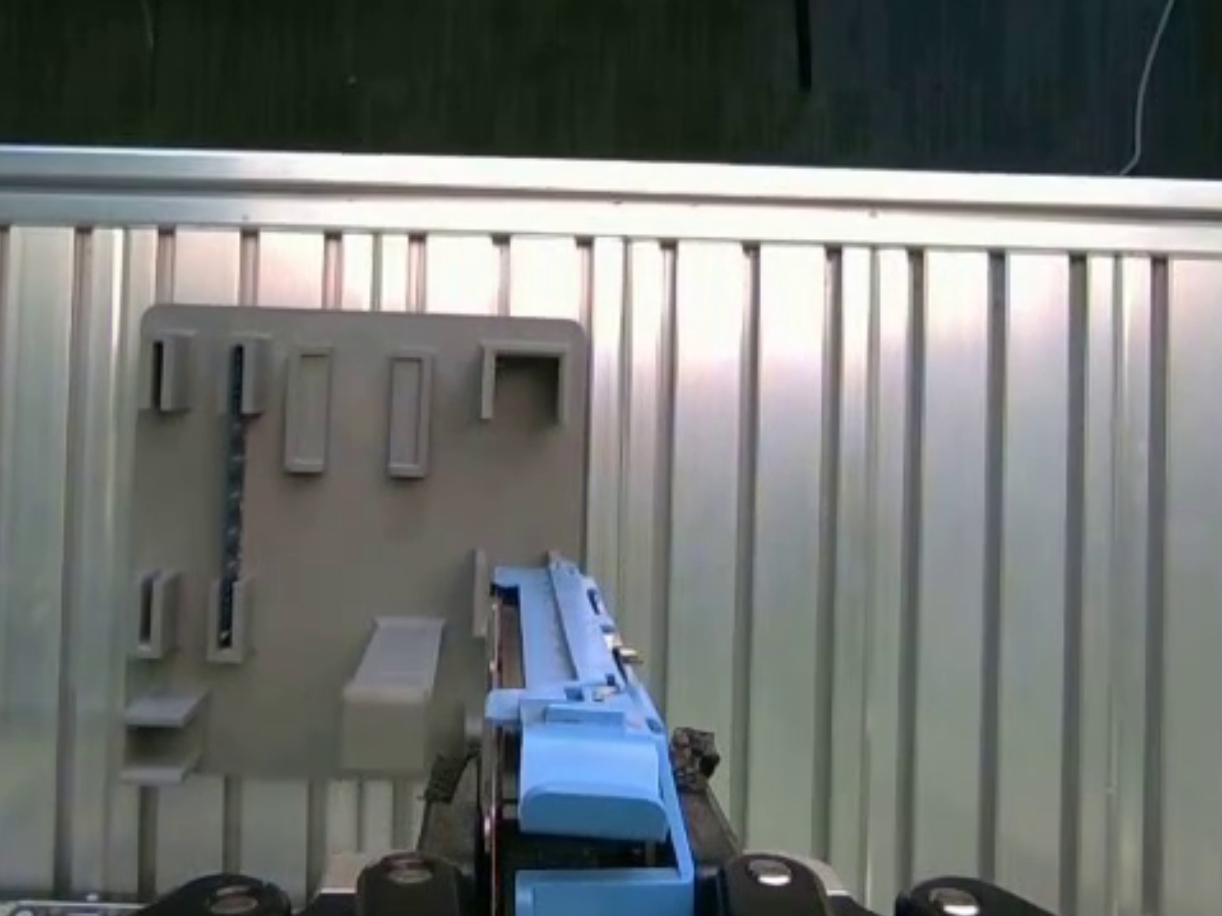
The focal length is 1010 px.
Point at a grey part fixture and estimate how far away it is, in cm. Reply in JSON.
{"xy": [338, 468], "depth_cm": 46.2}
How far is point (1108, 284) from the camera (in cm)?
48.1
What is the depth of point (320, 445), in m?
0.457
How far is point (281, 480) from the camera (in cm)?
46.1
